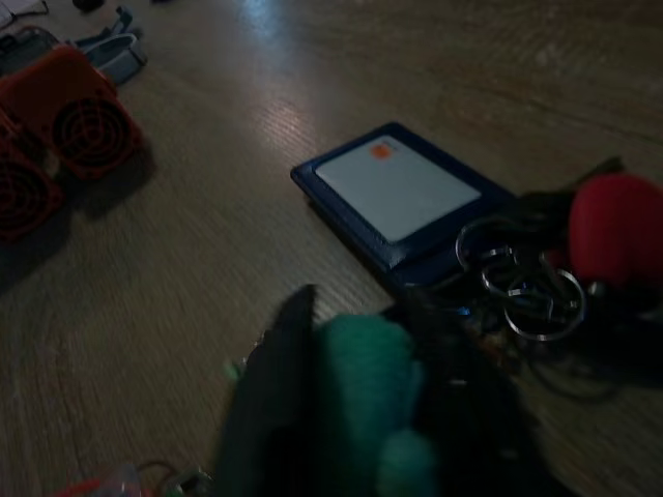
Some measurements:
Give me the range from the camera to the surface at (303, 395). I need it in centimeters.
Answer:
7.2 cm
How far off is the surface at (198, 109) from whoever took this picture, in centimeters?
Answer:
33.2 cm
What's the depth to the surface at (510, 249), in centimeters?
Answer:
14.6 cm
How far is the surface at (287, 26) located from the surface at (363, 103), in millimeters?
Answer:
165 mm
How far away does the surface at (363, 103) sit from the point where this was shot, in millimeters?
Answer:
265 mm
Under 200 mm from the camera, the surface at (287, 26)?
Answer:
no
